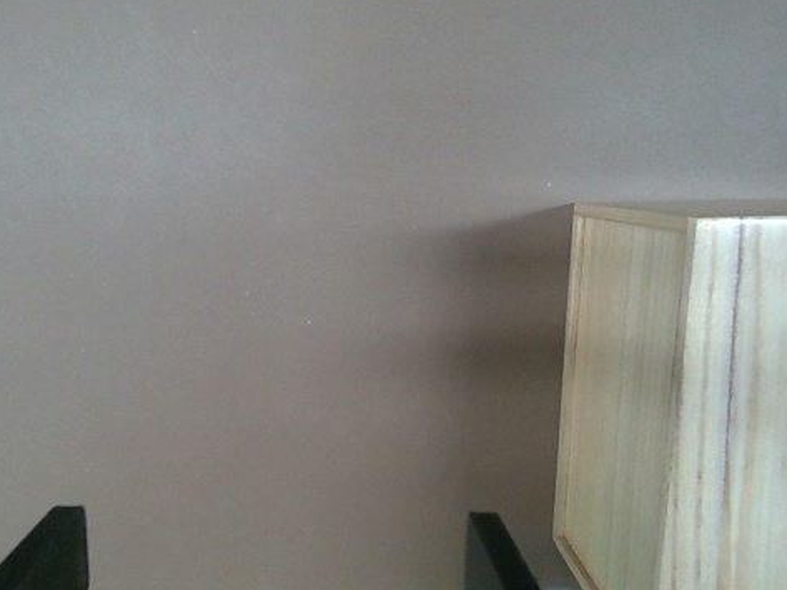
| the block left/right from fingers | right 266 mm |
| the block offset from the fingertips along pointing direction | 258 mm |
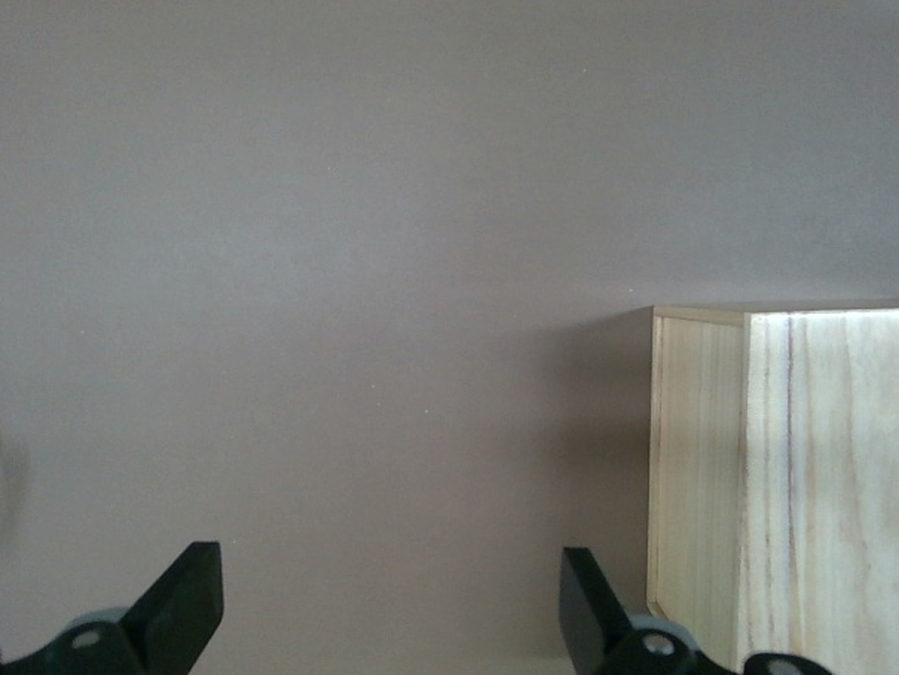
| the block left/right from fingers | right 270 mm |
| the block offset from the fingertips along pointing direction | 260 mm |
